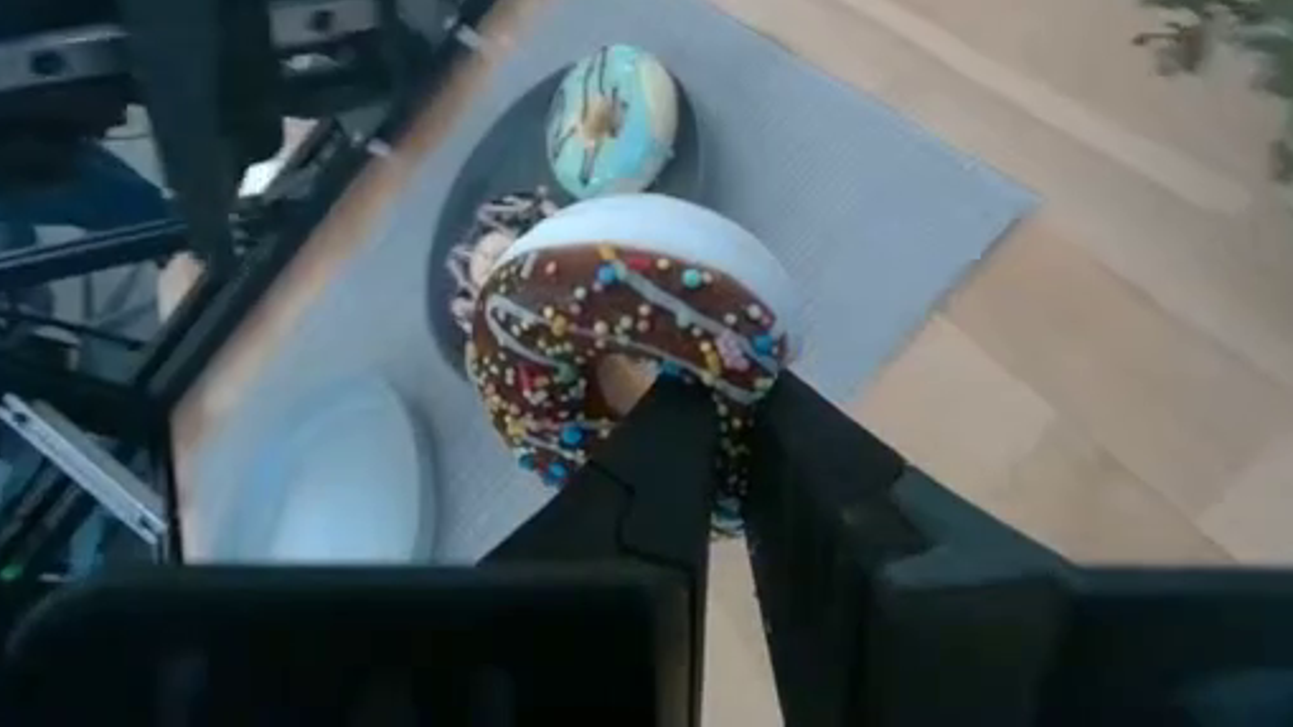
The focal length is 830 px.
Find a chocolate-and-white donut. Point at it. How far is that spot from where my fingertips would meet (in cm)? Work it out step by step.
Where the fingertips would meet: pixel (735, 403), depth ~ 10.9 cm
Chocolate-and-white donut: pixel (641, 280), depth ~ 9.5 cm
Ahead = object depth - fingertip depth = 9.5 - 10.9 = -1.4 cm
Right of the fingertips ~ -1.2 cm
Down from the fingertips ~ -1.6 cm
Distance = sqrt(ahead**2 + right**2 + down**2) = sqrt((-1.4)**2 + (-1.2)**2 + (-1.6)**2) = 2.4 cm
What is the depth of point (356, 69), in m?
0.233
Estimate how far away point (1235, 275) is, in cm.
25.4
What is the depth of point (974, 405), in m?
0.288
